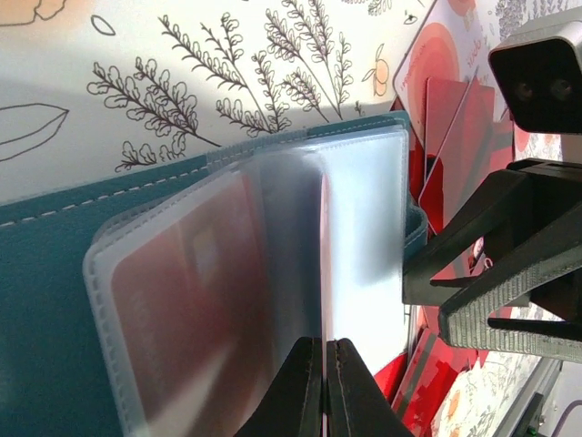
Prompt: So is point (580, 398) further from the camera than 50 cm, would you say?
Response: Yes

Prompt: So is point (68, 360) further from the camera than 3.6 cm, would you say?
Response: Yes

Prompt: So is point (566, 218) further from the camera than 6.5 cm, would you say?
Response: Yes

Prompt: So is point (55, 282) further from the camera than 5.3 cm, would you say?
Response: Yes

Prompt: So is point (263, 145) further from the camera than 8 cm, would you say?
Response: Yes

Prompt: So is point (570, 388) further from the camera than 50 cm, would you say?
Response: Yes

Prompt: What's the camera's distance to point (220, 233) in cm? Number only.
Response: 10.3

